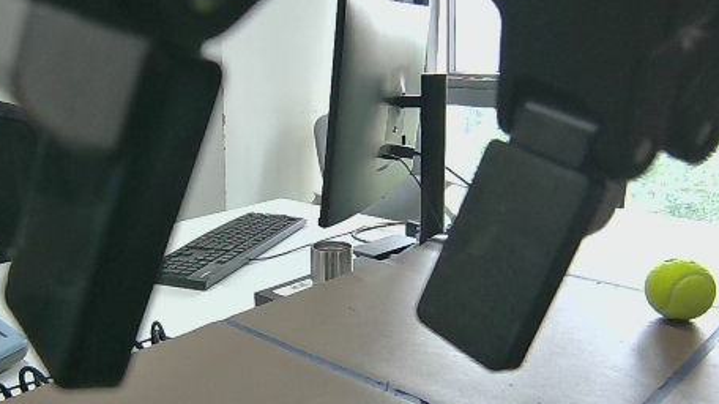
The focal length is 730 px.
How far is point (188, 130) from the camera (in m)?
0.091
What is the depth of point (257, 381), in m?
0.662
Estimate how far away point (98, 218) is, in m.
0.097
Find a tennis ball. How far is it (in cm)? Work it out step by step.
Location: (680, 289)
Endpoints: (680, 259), (680, 319)
Apparent span = 319 - 259 = 60 px
True span ~ 6.2 cm
Depth = focal length * true span / apparent span = 730 * 6.2 / 60 = 75.4 cm
